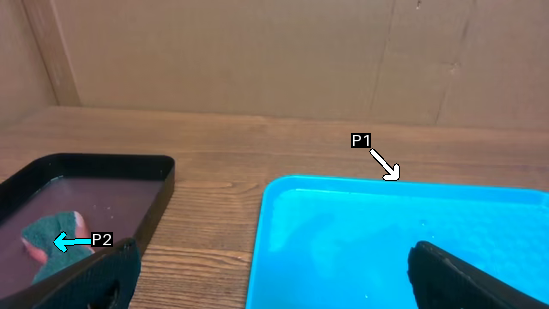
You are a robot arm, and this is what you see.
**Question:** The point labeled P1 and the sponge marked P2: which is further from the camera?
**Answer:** the point labeled P1

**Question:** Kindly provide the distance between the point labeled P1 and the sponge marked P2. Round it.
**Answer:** about 44 cm

